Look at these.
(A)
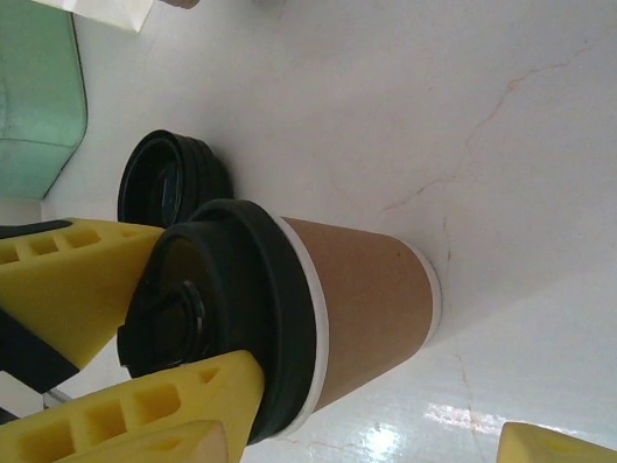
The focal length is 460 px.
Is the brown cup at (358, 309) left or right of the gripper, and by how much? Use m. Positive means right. -0.001
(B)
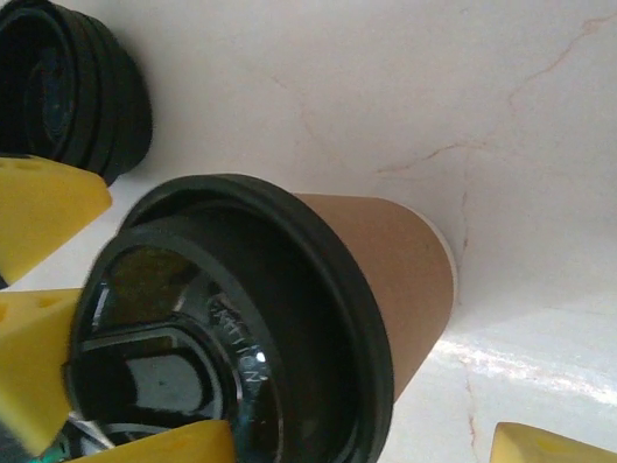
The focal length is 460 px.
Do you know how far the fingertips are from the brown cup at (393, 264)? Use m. 0.048
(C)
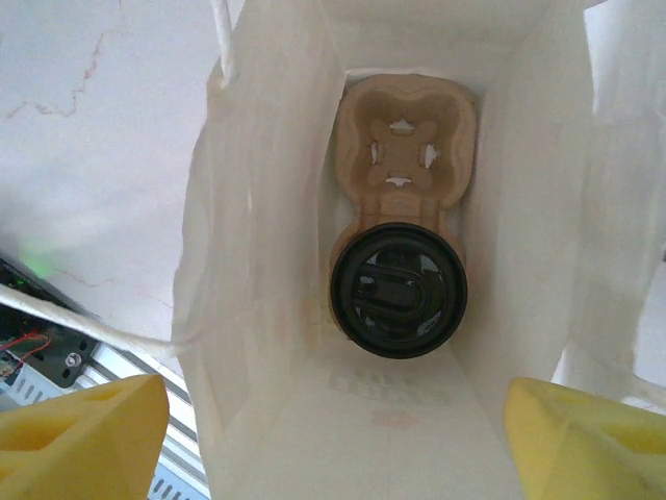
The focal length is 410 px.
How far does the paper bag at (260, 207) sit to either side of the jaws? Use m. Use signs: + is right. -0.032
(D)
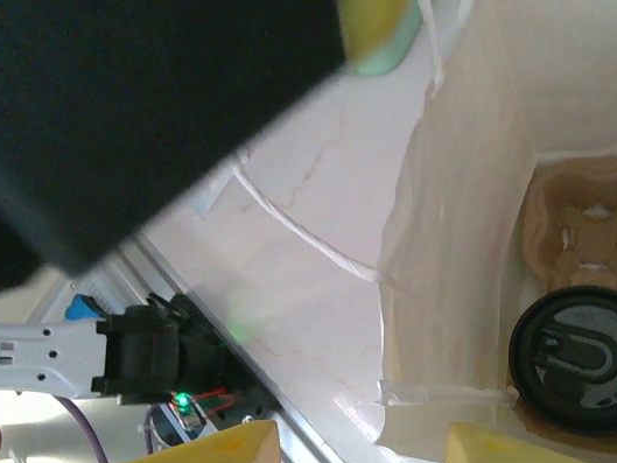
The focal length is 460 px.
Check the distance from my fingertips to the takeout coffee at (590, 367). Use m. 0.213
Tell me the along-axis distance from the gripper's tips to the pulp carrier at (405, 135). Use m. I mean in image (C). 0.292
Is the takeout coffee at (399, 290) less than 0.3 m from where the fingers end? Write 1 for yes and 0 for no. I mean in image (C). 1
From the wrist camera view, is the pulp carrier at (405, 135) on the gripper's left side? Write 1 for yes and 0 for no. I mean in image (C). 0
